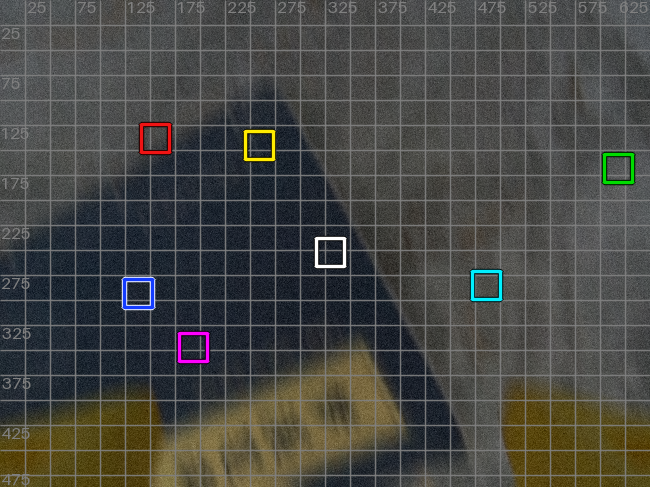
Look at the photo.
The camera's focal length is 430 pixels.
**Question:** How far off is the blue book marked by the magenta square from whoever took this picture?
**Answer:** 14.6 centimeters

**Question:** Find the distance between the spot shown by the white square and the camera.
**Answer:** 13.7 centimeters

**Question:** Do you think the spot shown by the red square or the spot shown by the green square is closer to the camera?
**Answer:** the spot shown by the green square

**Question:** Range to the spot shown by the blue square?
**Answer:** 15.0 centimeters

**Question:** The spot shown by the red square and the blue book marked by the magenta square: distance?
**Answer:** 7.5 centimeters

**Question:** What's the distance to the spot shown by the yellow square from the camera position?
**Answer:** 13.9 centimeters

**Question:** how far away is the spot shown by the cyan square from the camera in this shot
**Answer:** 14.0 centimeters

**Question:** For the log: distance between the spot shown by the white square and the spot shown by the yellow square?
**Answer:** 4.1 centimeters

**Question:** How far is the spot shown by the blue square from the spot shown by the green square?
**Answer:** 16.1 centimeters

